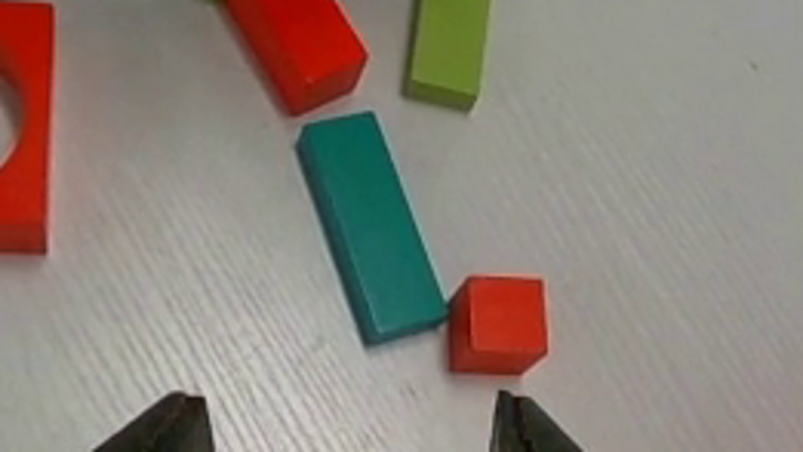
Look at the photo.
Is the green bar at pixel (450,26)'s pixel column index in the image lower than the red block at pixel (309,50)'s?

no

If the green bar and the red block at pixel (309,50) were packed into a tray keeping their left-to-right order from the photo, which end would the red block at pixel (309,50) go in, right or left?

left

